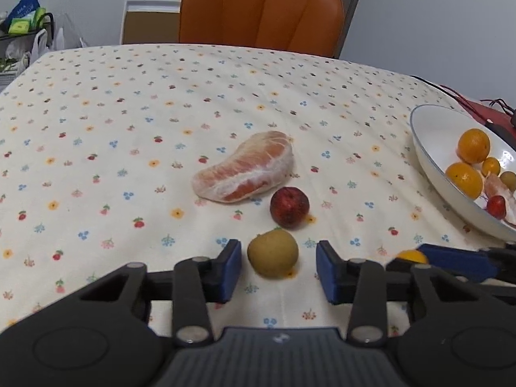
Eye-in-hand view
> will need to grip the kiwi near <274, 251>, how wide is it
Measure in cm. Number only.
2.7
> need distance the kiwi near <274, 251> to the white plate near <438, 127>
Measure in cm. Number only.
27.3
